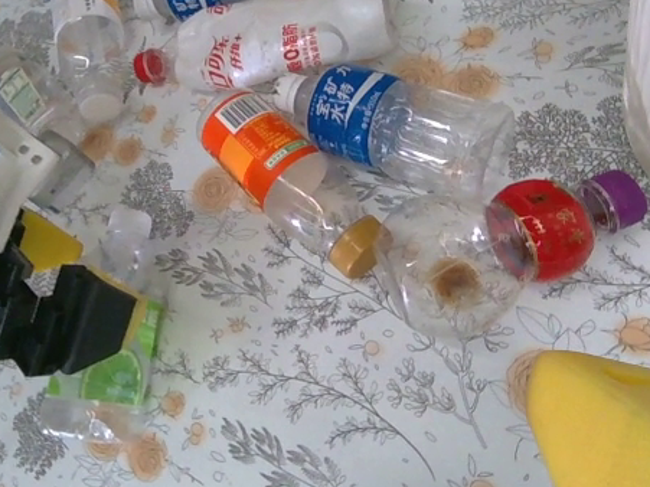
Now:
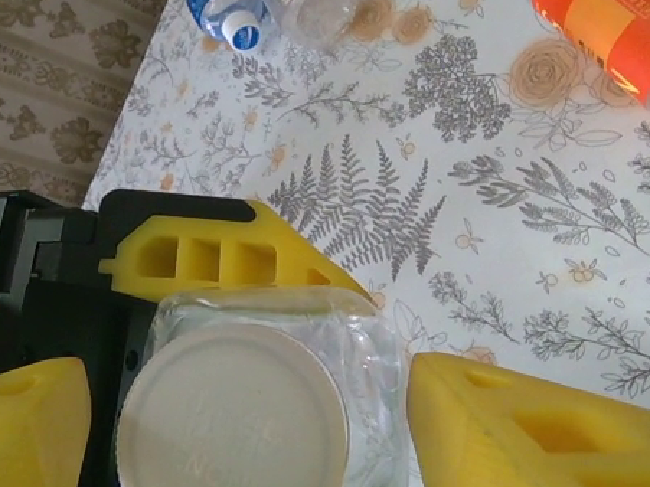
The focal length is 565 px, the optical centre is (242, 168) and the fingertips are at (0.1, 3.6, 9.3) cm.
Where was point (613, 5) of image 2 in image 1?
[242, 149]
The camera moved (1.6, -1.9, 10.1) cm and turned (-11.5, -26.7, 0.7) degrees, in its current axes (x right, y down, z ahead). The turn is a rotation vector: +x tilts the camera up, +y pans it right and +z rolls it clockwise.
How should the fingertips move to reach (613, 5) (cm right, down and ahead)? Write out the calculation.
Same point in image 1: (242, 149)
Lens distortion: too large to triangulate
Estimated depth ~ 23.2 cm
Right of the camera ~ 15.5 cm
Down from the camera ~ -6.8 cm
From the fingertips = (right, down, depth) - fingertips = (15.5, -6.8, 23.2) - (0.1, 3.6, 9.3) = (15.4, -10.4, 13.9) cm
If I closed now, would that point be between the fingertips? no
